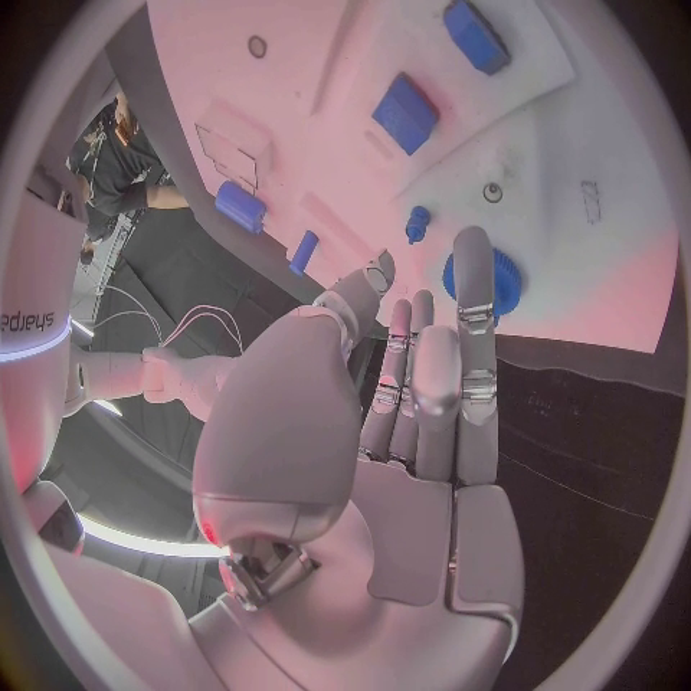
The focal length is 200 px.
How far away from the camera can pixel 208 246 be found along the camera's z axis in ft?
3.609

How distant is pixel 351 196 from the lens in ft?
0.444

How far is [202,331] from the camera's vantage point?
1.087 meters

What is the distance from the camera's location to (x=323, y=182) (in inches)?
5.34

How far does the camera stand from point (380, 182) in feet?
0.362

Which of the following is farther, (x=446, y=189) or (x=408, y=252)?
(x=408, y=252)

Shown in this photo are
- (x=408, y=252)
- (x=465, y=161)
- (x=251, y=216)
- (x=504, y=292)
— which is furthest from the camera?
(x=251, y=216)

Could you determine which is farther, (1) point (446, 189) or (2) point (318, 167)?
(2) point (318, 167)

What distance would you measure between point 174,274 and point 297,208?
144.9 centimetres

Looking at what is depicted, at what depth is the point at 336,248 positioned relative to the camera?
0.697 feet

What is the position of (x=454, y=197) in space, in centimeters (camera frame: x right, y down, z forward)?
(6.0, -6.8, 9.1)

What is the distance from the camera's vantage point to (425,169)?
0.281 feet

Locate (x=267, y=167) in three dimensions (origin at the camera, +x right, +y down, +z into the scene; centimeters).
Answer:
(-7.3, -12.8, 13.9)

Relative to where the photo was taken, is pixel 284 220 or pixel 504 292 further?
pixel 284 220

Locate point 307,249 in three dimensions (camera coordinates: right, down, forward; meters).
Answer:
(-0.044, -0.082, 0.195)

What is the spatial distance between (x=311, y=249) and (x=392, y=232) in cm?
9.0

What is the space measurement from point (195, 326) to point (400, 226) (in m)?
1.400

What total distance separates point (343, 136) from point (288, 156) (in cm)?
6.1

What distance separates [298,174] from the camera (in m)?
0.141

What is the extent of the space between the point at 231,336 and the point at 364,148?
1.315 m

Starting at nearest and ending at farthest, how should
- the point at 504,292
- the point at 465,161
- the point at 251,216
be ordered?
1. the point at 465,161
2. the point at 504,292
3. the point at 251,216

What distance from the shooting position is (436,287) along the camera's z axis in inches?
6.62
